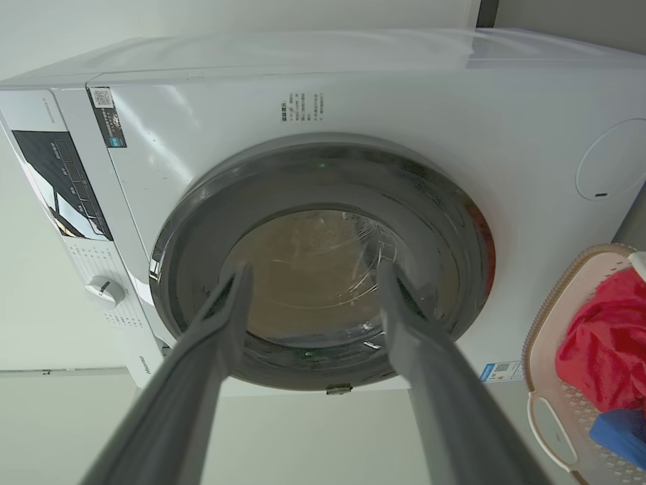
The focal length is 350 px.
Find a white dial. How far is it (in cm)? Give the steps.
Location: (104, 289)
Endpoints: (92, 278), (117, 304)
Size in the image = sqrt((117 - 92)^2 + (304 - 278)^2) = 36 px
Real size: about 5.3 cm
Depth = focal length * real size / size in the image = 350 * 5.3 / 36 = 51.5 cm
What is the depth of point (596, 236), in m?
0.512
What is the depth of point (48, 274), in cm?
121.9
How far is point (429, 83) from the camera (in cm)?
37.4
